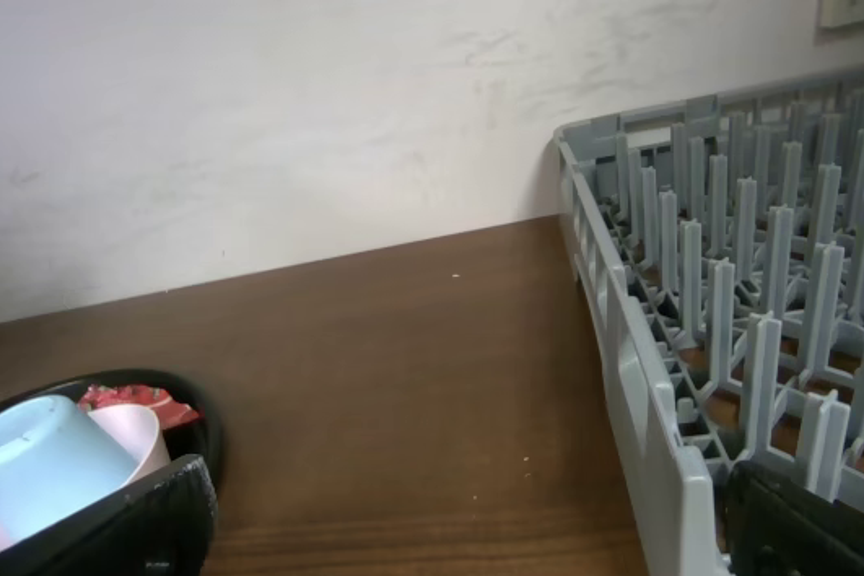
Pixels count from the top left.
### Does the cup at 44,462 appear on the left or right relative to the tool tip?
left

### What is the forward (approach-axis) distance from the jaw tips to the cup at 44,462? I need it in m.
roughly 0.155 meters

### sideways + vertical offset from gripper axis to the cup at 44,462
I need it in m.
left: 0.236 meters and down: 0.140 meters

